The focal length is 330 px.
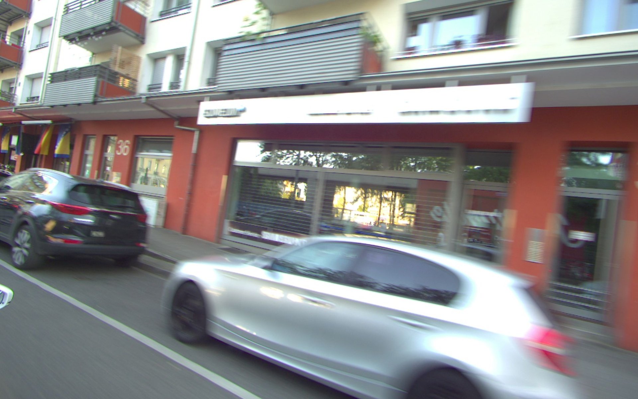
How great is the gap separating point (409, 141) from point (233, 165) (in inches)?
208

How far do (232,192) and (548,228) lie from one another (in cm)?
800

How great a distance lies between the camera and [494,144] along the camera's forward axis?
651 centimetres

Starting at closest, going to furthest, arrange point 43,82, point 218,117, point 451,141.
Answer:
point 451,141, point 218,117, point 43,82

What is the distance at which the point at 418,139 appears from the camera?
7.09 metres

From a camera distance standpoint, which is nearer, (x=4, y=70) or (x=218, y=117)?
(x=218, y=117)

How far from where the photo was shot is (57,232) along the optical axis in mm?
5153

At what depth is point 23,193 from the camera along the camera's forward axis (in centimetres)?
594

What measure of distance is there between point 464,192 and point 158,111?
9.29 m

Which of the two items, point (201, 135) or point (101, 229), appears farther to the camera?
point (201, 135)

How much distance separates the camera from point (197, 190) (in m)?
10.4

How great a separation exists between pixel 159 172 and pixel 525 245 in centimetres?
1333

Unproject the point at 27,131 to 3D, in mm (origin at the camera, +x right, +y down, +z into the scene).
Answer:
(-15721, -3992, 17597)

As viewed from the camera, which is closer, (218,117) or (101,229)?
(101,229)

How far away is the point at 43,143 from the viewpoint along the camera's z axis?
50.4 feet

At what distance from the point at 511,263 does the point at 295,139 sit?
5.70 meters

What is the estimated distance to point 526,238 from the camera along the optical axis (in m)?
6.00

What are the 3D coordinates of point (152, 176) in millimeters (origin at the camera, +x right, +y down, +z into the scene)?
(-6931, -1257, 13493)

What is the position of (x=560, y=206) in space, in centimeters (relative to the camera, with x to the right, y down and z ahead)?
(446, -3, 609)

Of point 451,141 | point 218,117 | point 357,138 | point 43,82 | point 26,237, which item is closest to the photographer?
point 26,237

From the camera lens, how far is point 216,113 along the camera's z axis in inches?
330

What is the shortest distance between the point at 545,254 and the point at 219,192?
823 cm

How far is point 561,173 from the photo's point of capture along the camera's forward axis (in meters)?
5.81
